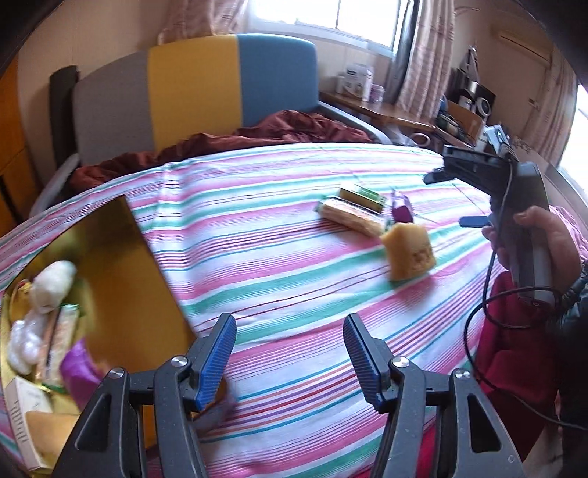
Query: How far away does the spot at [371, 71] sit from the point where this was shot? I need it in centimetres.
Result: approx. 89.2 cm
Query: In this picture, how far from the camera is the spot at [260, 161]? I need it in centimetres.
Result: approx. 40.1 cm
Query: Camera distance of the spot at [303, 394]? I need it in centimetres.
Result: approx. 15.4 cm
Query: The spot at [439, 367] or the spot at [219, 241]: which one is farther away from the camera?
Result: the spot at [219, 241]
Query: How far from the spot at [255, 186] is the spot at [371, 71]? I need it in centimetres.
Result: approx. 120.9 cm
